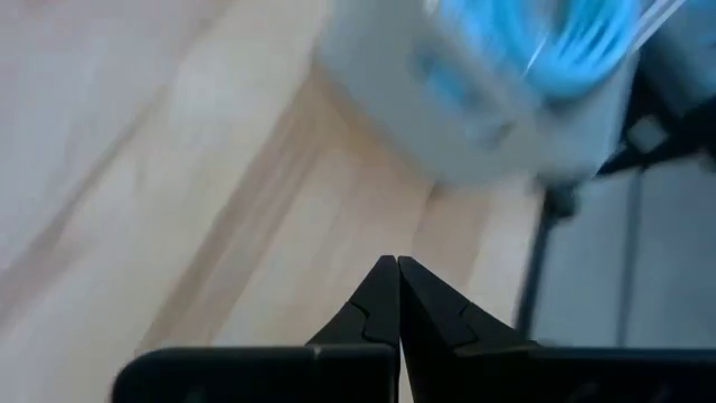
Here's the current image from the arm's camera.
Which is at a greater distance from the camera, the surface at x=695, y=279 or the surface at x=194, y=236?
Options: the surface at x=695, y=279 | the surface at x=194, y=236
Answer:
the surface at x=695, y=279
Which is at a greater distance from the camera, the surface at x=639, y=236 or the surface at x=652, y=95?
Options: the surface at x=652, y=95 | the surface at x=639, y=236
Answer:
the surface at x=639, y=236
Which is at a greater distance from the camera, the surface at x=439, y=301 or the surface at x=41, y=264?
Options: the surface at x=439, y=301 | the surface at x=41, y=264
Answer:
the surface at x=41, y=264
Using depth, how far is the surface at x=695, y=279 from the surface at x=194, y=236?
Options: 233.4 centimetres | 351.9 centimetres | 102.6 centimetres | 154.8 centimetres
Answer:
233.4 centimetres
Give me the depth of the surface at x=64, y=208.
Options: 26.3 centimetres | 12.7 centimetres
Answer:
12.7 centimetres
